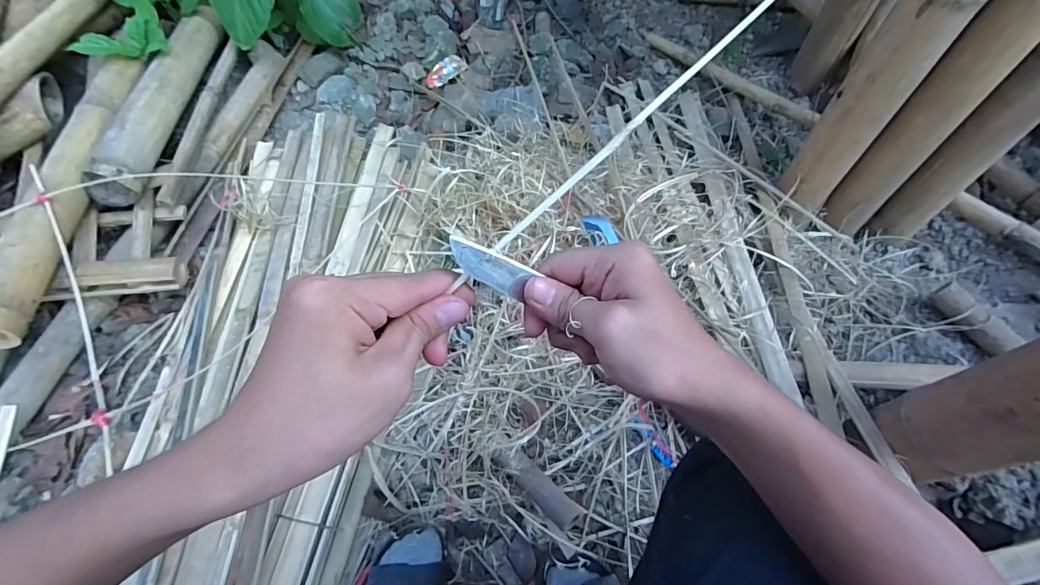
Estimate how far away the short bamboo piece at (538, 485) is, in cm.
61.9
